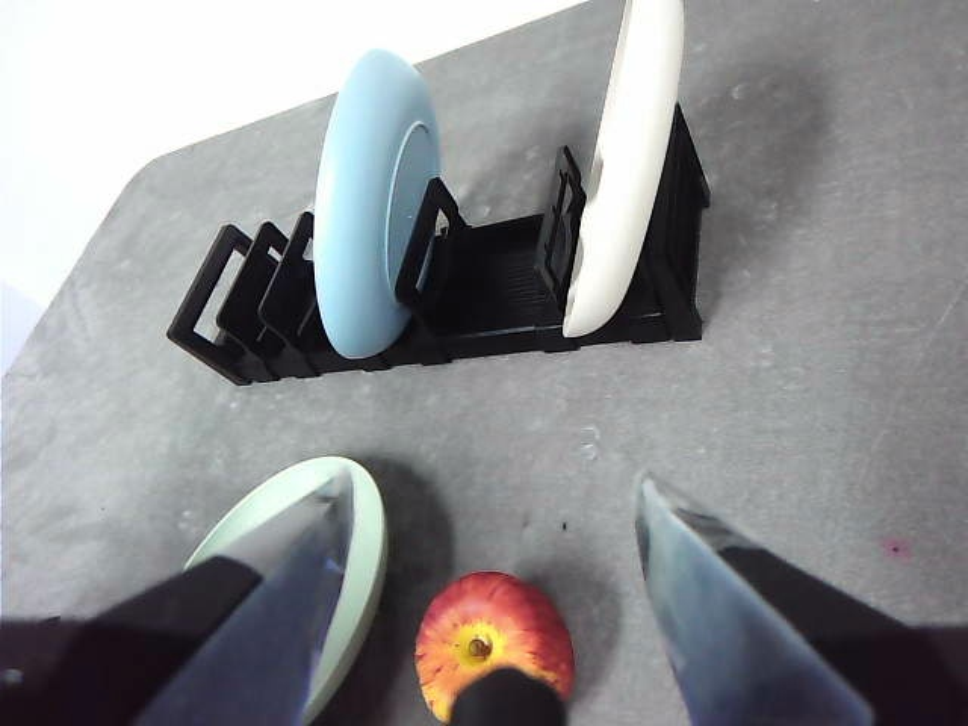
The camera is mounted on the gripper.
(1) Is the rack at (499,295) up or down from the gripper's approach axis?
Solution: down
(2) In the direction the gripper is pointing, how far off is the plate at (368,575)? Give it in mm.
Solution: 217 mm
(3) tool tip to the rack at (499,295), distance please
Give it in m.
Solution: 0.368 m
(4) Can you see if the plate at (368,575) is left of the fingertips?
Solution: yep
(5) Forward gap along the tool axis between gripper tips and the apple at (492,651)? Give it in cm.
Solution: 12.3 cm
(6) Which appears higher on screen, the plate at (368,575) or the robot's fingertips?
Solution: the robot's fingertips
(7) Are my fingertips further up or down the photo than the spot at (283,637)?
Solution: up
